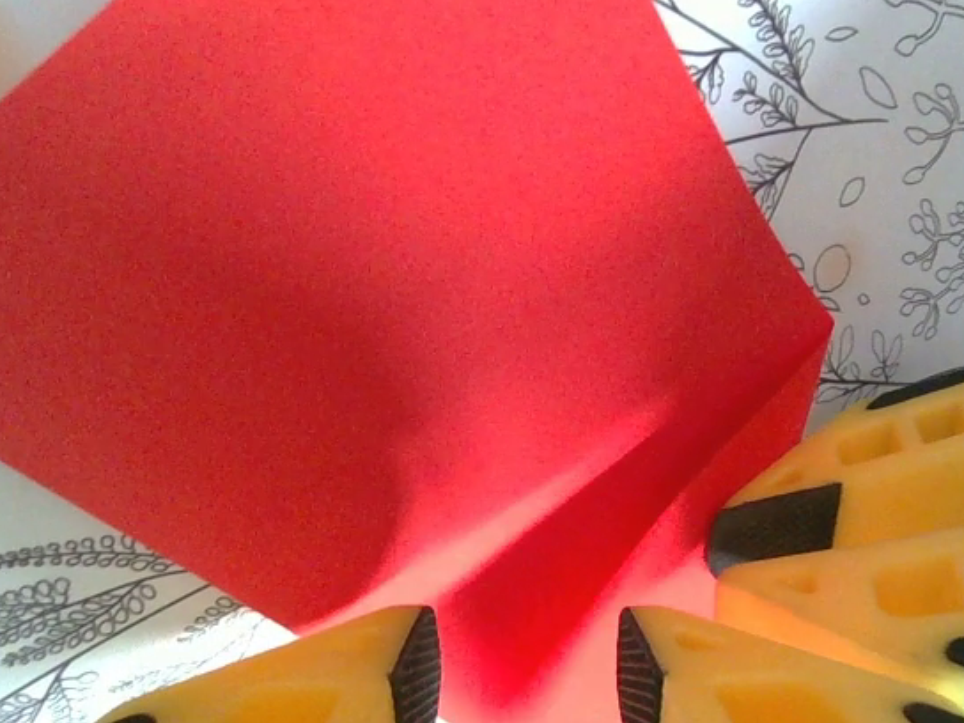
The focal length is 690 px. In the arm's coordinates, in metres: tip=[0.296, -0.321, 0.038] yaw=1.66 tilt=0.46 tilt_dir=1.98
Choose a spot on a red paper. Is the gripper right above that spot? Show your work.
Red paper: at (373, 284)
Spot straight below the gripper: (472, 563)
Gap right in the picture ≈ -0.013 m
Gap up in the picture ≈ 0.046 m
Picture right, in the arm's axes = (cos(yaw), sin(yaw)) = (cos(1.66), sin(1.66)) = (-0.089, 0.996)
Picture up, in the arm's axes = (-sin(yaw), cos(yaw)) = (-0.996, -0.089)
Move = gap right × picture right + gap up × picture up = -0.013 × (-0.089, 0.996) + 0.046 × (-0.996, -0.089) = (-0.045, -0.017) m
Goal = tip + move = (0.296, -0.321) + (-0.045, -0.017) = (0.251, -0.338) m
Distance to move = √((-0.045)² + (-0.017)²) = 0.048 m
Lined up (within 0.02 m)? 0.048 ≥ 0.02, so no
